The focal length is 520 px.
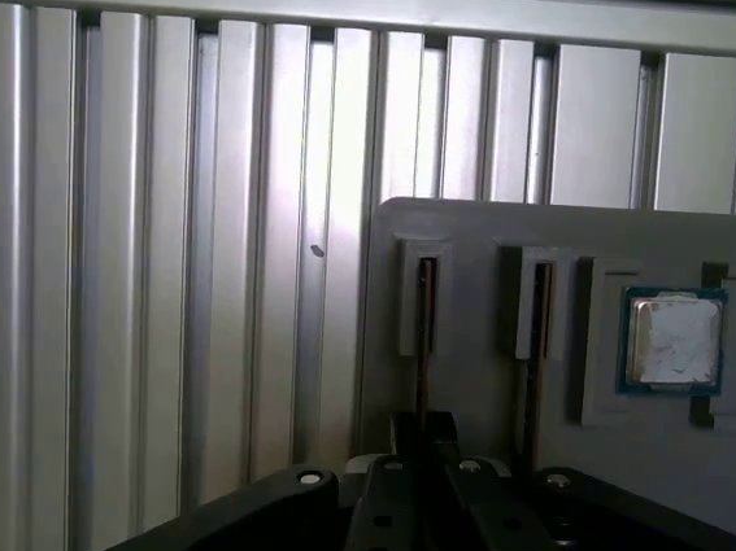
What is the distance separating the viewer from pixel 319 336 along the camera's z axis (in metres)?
0.185

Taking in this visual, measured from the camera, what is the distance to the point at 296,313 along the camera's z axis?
0.183 metres

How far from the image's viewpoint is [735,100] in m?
0.182

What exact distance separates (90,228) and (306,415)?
101mm

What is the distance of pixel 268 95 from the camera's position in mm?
179

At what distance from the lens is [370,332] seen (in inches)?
7.06

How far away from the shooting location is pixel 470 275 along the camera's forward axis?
6.93 inches

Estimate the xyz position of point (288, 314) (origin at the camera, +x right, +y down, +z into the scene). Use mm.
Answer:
(-28, 14, 183)

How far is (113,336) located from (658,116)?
0.211 metres

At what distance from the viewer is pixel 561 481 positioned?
0.106m

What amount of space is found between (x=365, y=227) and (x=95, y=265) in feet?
0.312

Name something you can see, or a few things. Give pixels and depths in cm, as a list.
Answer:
- ram (425, 332): 16.2 cm
- grey parts holder (480, 228): 17.5 cm
- processor chip (674, 340): 16.9 cm

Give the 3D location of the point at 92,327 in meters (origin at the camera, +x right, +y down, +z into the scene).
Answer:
(-0.097, 0.018, 0.181)

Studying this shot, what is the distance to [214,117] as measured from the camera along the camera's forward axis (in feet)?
0.586

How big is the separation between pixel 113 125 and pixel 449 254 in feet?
0.405
